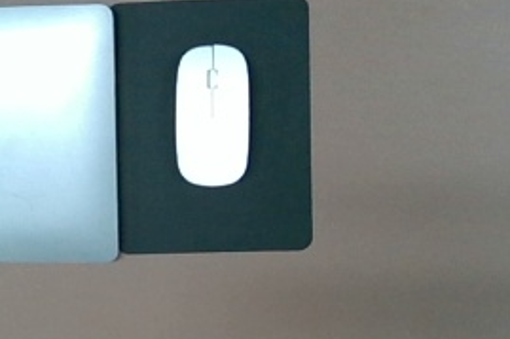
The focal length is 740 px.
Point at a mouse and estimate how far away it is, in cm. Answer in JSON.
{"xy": [211, 78], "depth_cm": 58.8}
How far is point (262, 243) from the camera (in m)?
0.62
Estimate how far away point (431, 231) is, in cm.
60.7
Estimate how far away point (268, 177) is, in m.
0.61
